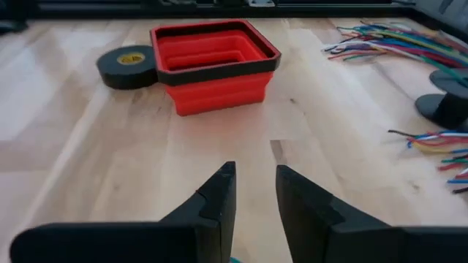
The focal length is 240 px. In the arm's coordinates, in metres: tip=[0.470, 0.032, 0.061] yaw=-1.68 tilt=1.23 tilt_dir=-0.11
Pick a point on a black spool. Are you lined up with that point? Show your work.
Black spool: pixel (444, 108)
Going straight down, the gripper lands at: (252, 236)
Gap right in the picture ≈ 0.191 m
Gap up in the picture ≈ 0.118 m
Picture right, in the arm's axes = (cos(yaw), sin(yaw)) = (cos(-1.68), sin(-1.68)) = (-0.109, -0.994)
Picture up, in the arm's axes = (-sin(yaw), cos(yaw)) = (0.994, -0.109)
Move = gap right × picture right + gap up × picture up = 0.191 × (-0.109, -0.994) + 0.118 × (0.994, -0.109) = (0.096, -0.203) m
Target = tip + move = (0.470, 0.032) + (0.096, -0.203) = (0.566, -0.171) m
Distance to move = √(0.096² + (-0.203)²) = 0.225 m
Lined up (within 0.02 m)? 0.225 ≥ 0.02, so no
